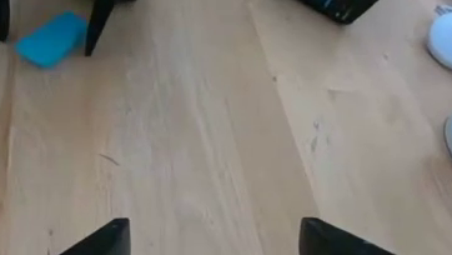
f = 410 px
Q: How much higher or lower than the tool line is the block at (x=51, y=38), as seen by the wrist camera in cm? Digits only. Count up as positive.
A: 3.9
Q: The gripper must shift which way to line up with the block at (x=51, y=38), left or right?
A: left
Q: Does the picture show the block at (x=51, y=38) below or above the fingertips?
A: above
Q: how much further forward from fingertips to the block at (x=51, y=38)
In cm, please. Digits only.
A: 18.6
